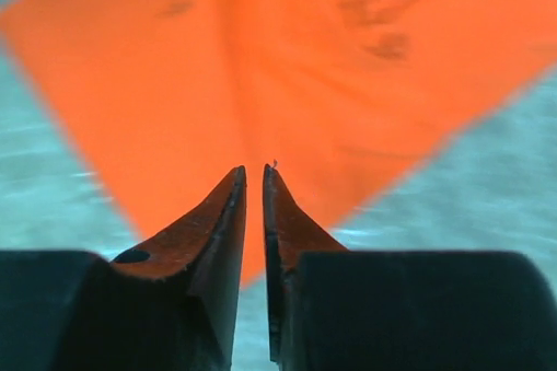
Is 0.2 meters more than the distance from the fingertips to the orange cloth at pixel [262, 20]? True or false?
true
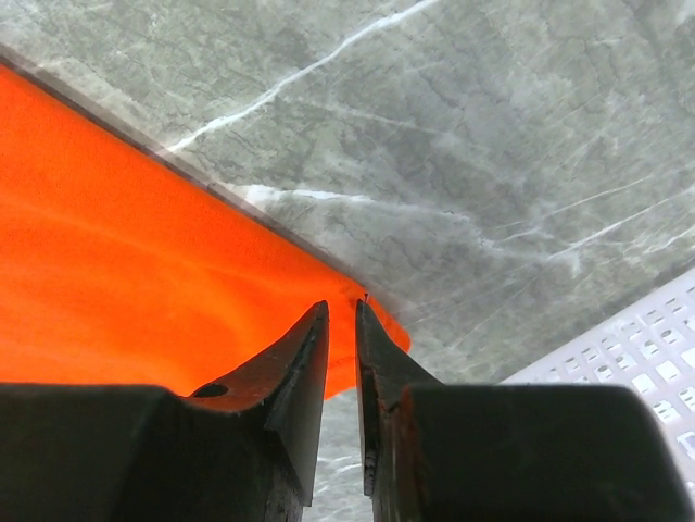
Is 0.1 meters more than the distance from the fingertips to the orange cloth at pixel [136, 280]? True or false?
true
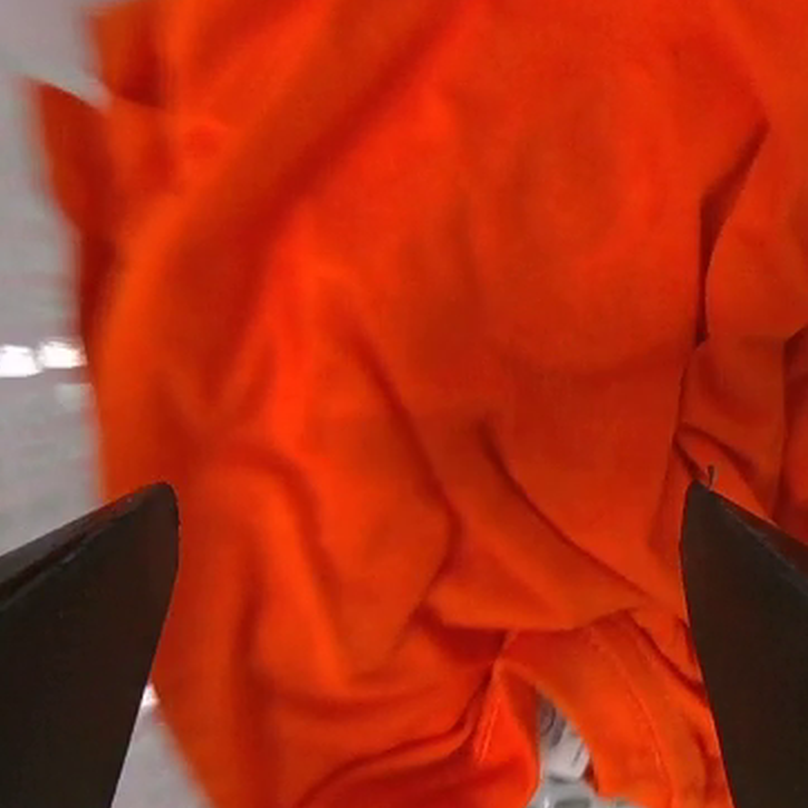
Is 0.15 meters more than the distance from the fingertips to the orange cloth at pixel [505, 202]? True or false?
true
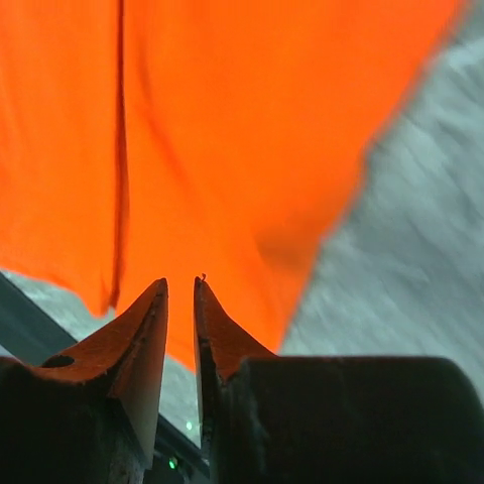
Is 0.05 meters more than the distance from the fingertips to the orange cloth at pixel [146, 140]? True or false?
false
